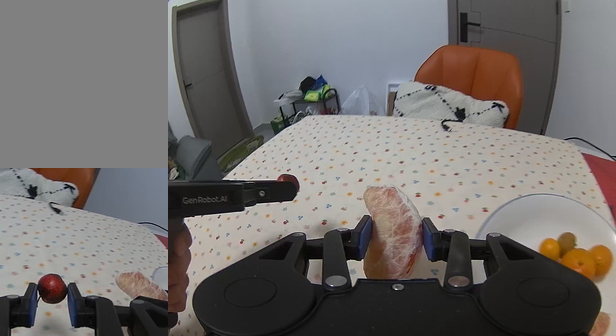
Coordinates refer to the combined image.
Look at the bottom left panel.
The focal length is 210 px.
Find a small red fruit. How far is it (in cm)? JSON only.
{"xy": [52, 288], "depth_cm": 14.8}
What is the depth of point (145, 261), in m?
0.437
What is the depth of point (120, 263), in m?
0.389
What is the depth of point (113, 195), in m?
1.604
